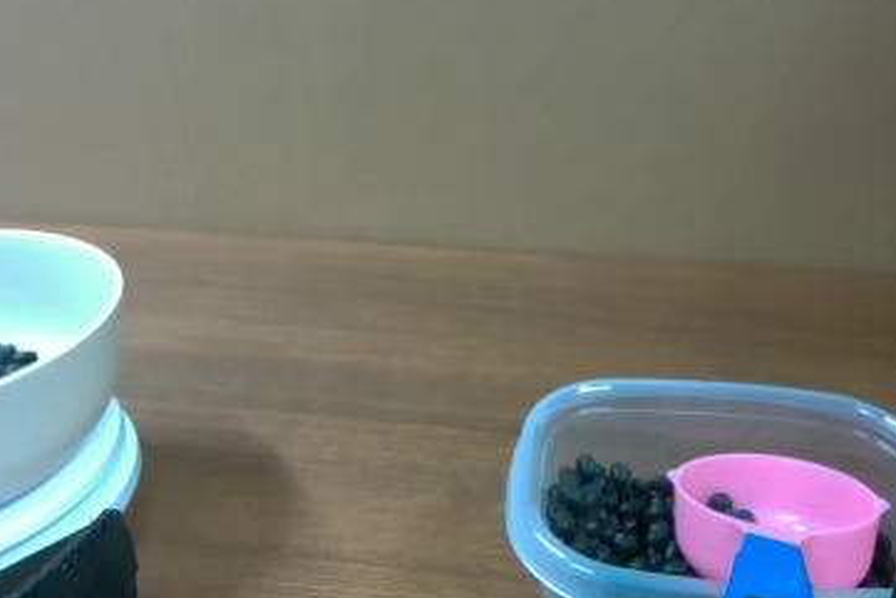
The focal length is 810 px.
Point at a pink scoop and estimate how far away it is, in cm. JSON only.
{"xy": [815, 507], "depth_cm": 31.9}
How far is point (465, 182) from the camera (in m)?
0.626
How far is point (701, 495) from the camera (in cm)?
31.9
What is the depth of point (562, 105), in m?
0.596
